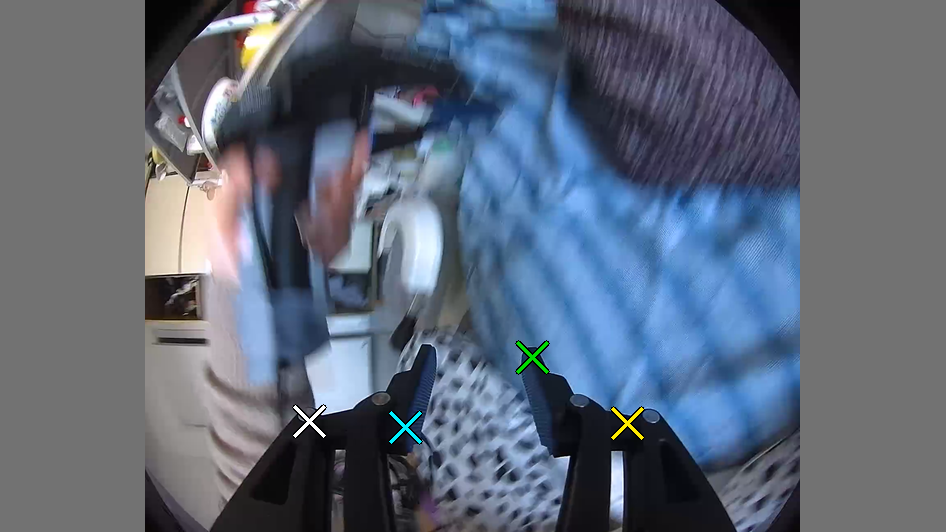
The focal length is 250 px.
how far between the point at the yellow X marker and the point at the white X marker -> About 10.9 centimetres.
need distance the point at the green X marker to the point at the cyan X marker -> About 6.5 centimetres.
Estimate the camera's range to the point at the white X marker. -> About 6.2 centimetres.
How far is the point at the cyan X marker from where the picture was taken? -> About 7.0 centimetres.
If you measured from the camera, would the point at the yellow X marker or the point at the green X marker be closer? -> The point at the yellow X marker.
